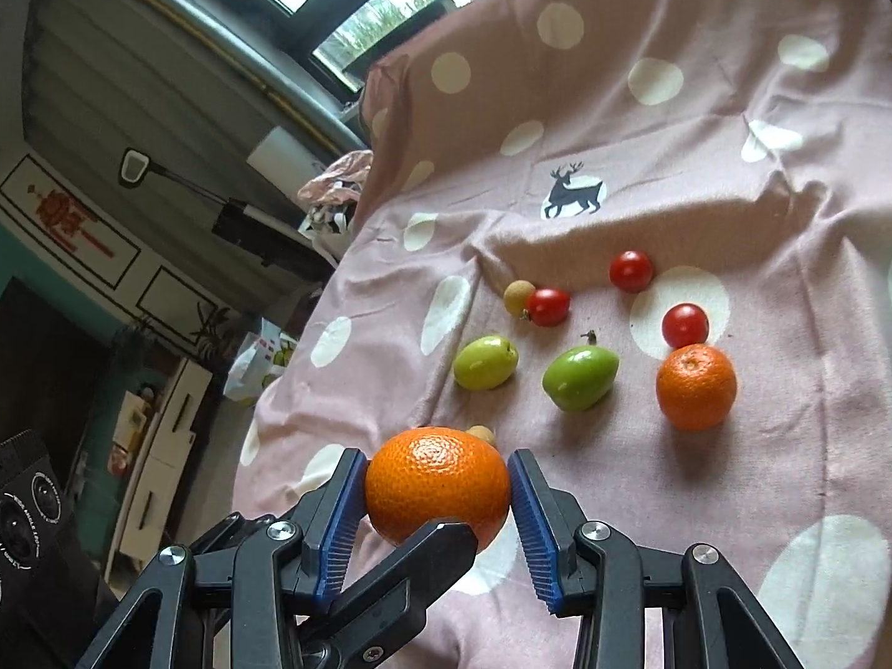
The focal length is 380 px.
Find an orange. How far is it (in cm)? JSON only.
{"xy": [428, 473], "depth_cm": 10.2}
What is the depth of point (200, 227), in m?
1.647
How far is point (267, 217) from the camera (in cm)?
123.9
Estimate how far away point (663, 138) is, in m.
0.272
